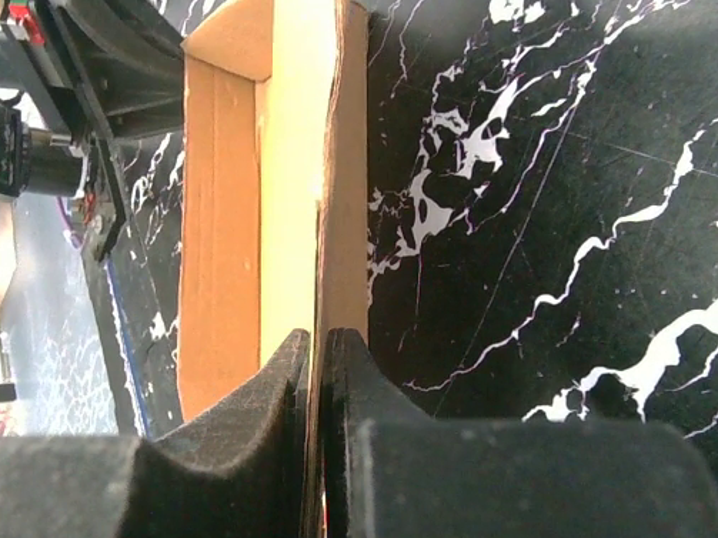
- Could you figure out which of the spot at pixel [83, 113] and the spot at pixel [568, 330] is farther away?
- The spot at pixel [83, 113].
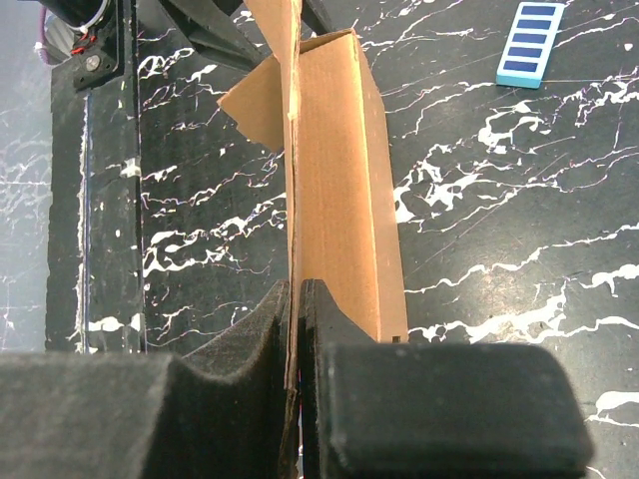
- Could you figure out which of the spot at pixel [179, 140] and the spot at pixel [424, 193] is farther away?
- The spot at pixel [179, 140].
